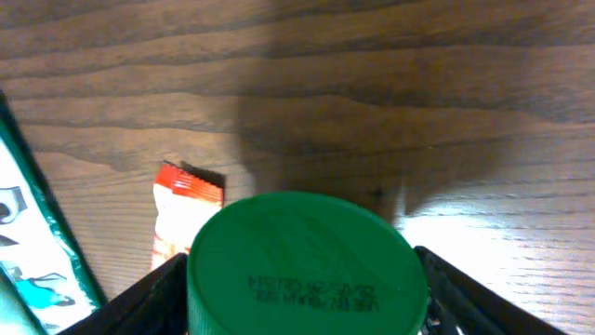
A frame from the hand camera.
nearer to lens (the spot at <314, 157> / the spot at <259, 210>) ... The spot at <259, 210>.
distance the spot at <487, 132> to the spot at <178, 280> ... 3.9 inches.
the spot at <379, 16> depth value ... 3.5 inches.
estimated depth of the spot at <321, 97> ... 4.1 inches.
3D distance between the spot at <429, 317> and the spot at <259, 210> ... 2.2 inches.
distance between the spot at <314, 157> and the spot at <321, 97> ... 0.9 inches.
sensor-to-spot at <429, 317> distance ... 3.2 inches.
